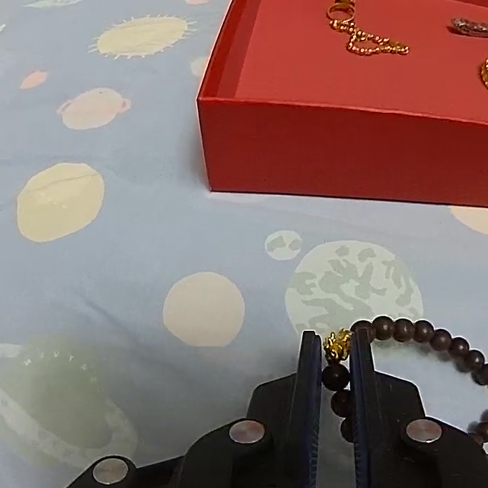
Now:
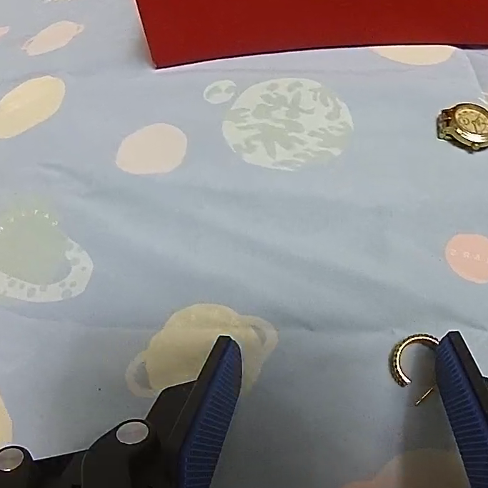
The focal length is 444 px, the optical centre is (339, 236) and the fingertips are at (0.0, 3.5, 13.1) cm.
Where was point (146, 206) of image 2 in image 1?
[198, 383]
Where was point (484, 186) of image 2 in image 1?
out of view
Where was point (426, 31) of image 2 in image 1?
out of view
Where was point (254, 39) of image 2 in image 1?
[324, 181]
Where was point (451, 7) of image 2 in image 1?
out of view
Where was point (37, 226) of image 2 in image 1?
[72, 375]
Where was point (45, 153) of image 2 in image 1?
[79, 279]
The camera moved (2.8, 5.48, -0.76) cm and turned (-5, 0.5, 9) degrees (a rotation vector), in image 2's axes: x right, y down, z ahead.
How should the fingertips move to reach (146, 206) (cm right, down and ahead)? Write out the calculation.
Same point in image 1: (198, 383)
Lens distortion: too large to triangulate
Estimated depth ≈ 14.9 cm
Right of the camera ≈ -6.9 cm
Down from the camera ≈ -1.1 cm
Offset = (right, down, depth) - fingertips = (-6.9, -1.1, 14.9) - (0.0, 3.5, 13.1) = (-6.9, -4.6, 1.8) cm
Between the fingers? no
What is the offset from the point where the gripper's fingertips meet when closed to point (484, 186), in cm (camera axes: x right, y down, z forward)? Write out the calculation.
Same point in image 1: out of view, so can't triangulate
Estimated depth ≈ 16.3 cm
Right of the camera ≈ 5.6 cm
Down from the camera ≈ -1.9 cm
Offset = (right, down, depth) - fingertips = (5.6, -1.9, 16.3) - (0.0, 3.5, 13.1) = (5.6, -5.4, 3.2) cm
Between the fingers? no
